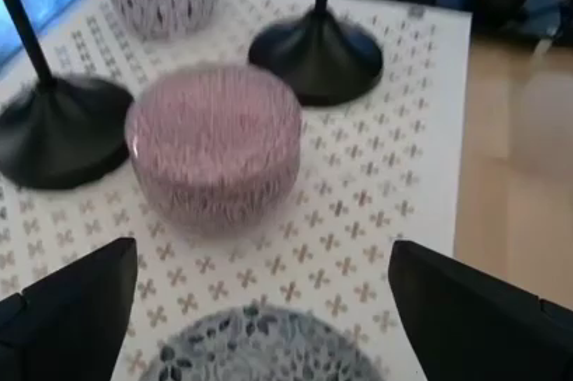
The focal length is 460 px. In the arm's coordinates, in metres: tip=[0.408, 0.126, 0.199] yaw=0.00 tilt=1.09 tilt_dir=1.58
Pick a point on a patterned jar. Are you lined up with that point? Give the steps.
Patterned jar: pixel (257, 371)
Spot straight below the gripper: (256, 346)
Gap right in the picture ≈ -0.002 m
Gap up in the picture ≈ -0.022 m
Picture right, in the arm's axes = (cos(yaw), sin(yaw)) = (cos(0.00), sin(0.00)) = (1.000, 0.000)
Picture up, in the arm's axes = (-sin(yaw), cos(yaw)) = (0.000, 1.000)
Move = gap right · picture right + gap up · picture up = -0.002 · (1.000, 0.000) + (-0.022) · (0.000, 1.000) = (-0.002, -0.022) m
Target = tip + move = (0.408, 0.126) + (-0.002, -0.022) = (0.406, 0.104) m
Distance to move = √((-0.002)² + (-0.022)²) = 0.022 m
Lined up (within 0.02 m)? 0.022 ≥ 0.02, so no
